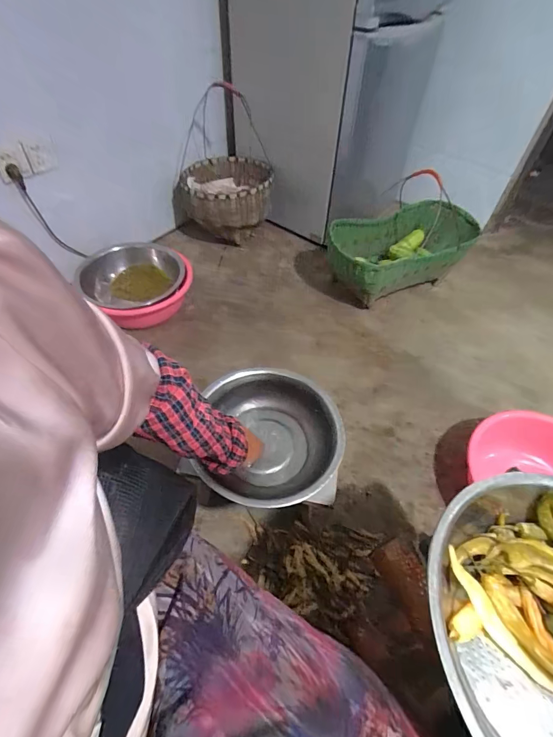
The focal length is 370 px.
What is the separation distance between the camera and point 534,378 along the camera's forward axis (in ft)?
3.875

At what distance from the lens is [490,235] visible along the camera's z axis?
5.926 feet

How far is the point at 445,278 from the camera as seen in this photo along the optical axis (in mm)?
1462

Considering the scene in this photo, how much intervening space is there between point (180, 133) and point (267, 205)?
1.182ft

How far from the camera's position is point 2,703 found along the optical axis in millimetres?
180

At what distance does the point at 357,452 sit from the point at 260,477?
0.369 m

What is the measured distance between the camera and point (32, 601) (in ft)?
0.640

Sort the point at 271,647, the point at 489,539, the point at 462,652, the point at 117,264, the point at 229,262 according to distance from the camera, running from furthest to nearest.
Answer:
1. the point at 229,262
2. the point at 117,264
3. the point at 489,539
4. the point at 462,652
5. the point at 271,647

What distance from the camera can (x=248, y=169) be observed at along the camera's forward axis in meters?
1.474

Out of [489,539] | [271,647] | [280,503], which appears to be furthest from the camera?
[280,503]

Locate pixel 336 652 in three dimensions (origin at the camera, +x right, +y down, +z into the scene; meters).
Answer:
(0.062, 0.294, 0.383)

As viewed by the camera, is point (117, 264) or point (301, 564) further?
point (117, 264)

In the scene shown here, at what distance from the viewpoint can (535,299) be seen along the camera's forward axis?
4.785 ft

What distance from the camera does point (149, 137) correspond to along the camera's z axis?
50.15 inches

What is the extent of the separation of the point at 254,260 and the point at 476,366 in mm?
895

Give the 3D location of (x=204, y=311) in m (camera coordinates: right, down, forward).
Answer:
(-0.247, -0.195, 1.272)

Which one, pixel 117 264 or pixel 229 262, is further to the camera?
pixel 229 262

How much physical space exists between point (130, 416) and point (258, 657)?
0.847ft

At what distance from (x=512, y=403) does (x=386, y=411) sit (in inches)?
15.07

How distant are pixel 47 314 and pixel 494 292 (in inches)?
63.82

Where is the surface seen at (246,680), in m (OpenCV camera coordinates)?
(-0.028, 0.285, 0.338)

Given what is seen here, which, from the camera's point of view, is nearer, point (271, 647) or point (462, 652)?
point (271, 647)

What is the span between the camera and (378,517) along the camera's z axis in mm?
873
